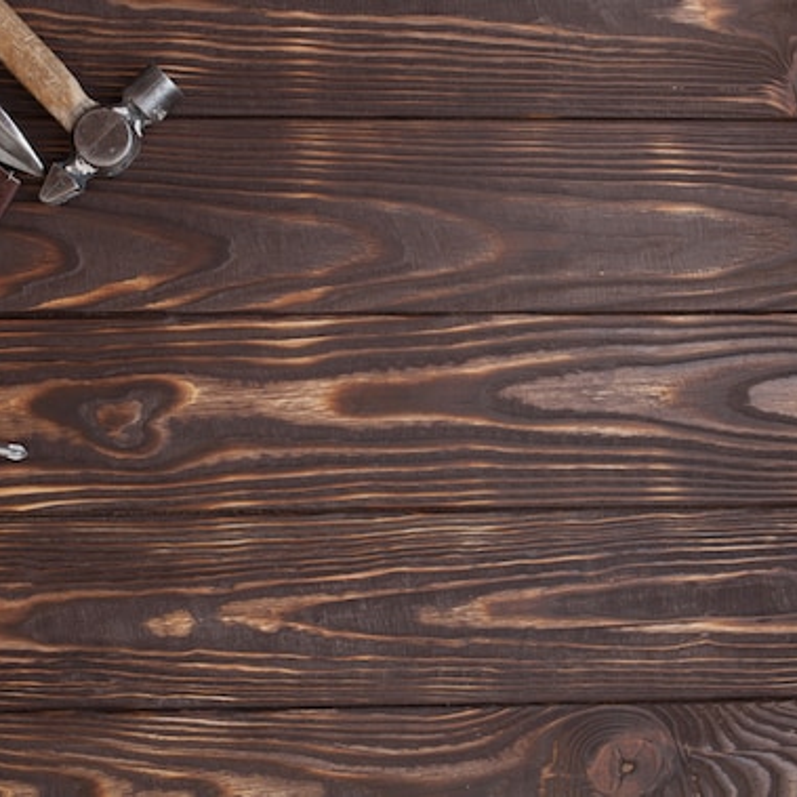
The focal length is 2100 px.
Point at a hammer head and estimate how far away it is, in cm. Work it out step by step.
Position in the image: (112, 135)
Opposite edges: (45, 202), (169, 78)
Apparent size = √((169 − 45)² + (202 − 78)²) = 175 px
Physical size ≈ 8.8 cm
Distance from the camera = focal length × physical size ÷ apparent size = 2100 × 8.8 ÷ 175 = 105.6 cm
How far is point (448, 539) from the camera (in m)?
1.078
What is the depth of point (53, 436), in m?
1.066
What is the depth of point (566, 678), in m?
1.077
